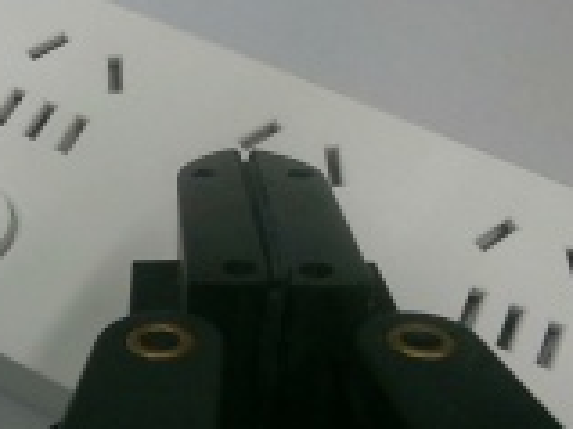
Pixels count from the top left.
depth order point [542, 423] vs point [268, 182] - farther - point [268, 182]
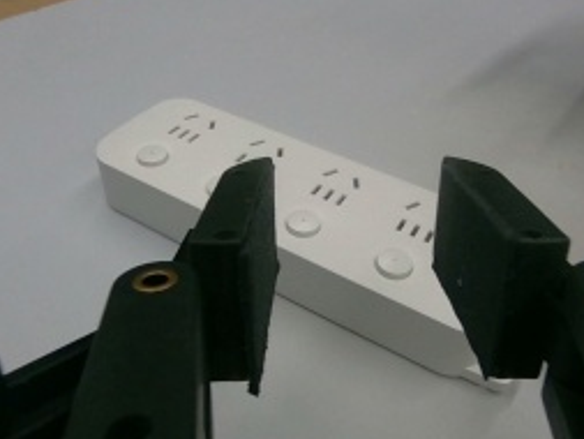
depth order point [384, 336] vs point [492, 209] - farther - point [384, 336]
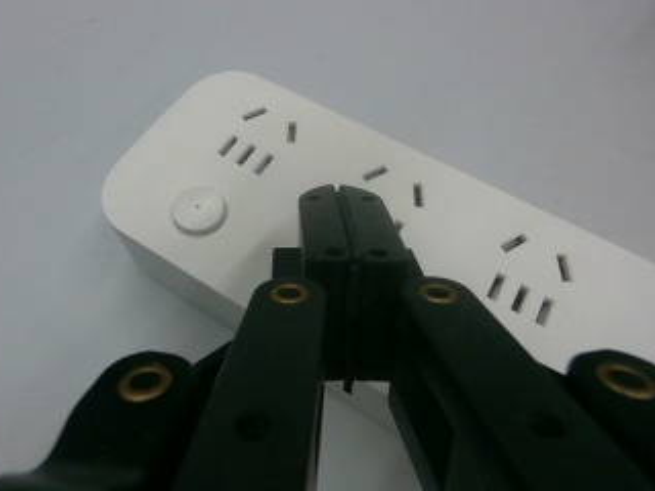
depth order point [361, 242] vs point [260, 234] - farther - point [260, 234]
